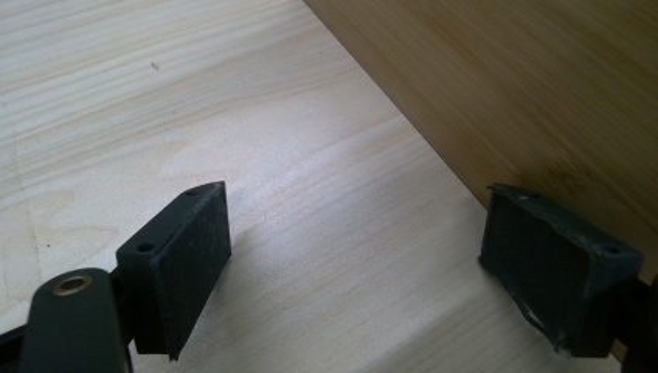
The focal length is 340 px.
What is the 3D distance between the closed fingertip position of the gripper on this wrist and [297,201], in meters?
0.033

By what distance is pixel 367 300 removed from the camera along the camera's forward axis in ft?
0.398

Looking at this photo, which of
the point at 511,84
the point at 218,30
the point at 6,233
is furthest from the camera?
the point at 218,30

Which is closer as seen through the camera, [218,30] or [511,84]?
[511,84]

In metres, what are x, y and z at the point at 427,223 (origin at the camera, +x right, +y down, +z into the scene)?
(0.039, 0.015, 0.135)

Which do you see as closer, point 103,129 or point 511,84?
point 511,84

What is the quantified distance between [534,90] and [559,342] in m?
0.067

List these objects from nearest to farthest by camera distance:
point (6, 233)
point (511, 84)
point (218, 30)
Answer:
point (511, 84), point (6, 233), point (218, 30)

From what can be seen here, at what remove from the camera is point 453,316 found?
120 millimetres

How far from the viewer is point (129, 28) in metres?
0.181

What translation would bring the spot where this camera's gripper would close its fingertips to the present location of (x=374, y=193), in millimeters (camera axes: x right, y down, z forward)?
(9, -5, 27)

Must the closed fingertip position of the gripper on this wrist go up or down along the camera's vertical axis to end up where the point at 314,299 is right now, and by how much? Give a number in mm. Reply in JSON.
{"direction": "down", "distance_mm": 33}

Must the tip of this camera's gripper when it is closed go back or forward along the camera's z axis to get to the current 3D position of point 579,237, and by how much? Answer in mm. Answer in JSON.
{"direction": "back", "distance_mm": 47}

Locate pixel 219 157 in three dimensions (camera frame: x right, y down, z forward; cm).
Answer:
(-4.8, -1.3, 14.6)

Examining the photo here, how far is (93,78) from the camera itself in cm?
16.5

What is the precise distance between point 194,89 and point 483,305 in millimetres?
157

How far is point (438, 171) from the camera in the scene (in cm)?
14.6

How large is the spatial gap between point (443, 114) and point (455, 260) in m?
0.058

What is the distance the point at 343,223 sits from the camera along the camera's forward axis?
0.440ft

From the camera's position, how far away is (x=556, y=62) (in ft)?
0.287

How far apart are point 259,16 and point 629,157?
177mm

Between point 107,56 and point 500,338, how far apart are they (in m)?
0.218

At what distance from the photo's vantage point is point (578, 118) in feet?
0.291

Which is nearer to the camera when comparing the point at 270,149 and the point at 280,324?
the point at 280,324

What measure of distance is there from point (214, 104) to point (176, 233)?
10.2cm

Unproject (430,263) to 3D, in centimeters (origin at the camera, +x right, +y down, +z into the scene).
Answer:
(3.9, 2.9, 12.8)

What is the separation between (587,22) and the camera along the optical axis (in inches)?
3.03
